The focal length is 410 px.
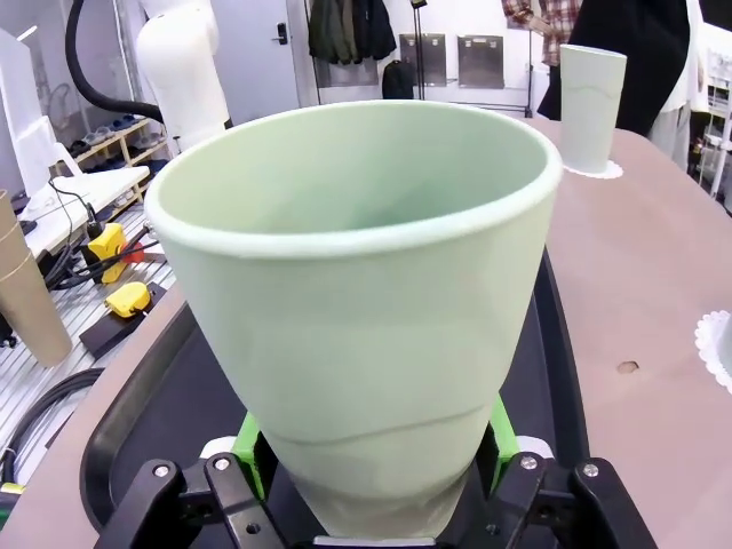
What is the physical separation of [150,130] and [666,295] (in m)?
3.511

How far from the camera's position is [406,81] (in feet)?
11.351

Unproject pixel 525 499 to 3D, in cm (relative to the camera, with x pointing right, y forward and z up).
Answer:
(3.6, 8.0, -4.8)

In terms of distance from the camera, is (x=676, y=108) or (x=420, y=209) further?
(x=676, y=108)

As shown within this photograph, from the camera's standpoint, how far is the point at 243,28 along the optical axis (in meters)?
3.342

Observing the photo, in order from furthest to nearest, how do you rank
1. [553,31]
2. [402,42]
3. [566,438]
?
[402,42] → [553,31] → [566,438]

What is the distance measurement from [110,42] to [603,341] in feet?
13.040

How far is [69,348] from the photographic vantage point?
48.7 cm

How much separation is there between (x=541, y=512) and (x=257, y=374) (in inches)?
3.02

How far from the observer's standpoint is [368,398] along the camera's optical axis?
0.224ft

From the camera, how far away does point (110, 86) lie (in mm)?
2741

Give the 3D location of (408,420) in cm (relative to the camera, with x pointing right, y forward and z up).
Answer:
(0.8, 7.4, -2.5)

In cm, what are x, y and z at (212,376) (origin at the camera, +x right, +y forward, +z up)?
(-9.9, 24.6, -5.8)

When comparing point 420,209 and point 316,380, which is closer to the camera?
point 316,380

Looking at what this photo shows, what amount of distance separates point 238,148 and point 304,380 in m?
0.065

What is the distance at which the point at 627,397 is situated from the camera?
20.3 cm

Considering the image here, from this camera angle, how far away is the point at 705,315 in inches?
9.55

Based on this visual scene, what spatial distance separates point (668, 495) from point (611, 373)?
0.087m

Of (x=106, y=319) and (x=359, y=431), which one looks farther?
(x=106, y=319)

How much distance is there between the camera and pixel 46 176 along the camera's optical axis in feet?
2.166

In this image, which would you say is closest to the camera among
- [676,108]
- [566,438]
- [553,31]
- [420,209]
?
[420,209]

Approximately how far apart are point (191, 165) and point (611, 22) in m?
1.567

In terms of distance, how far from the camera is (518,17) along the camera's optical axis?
1.549 m
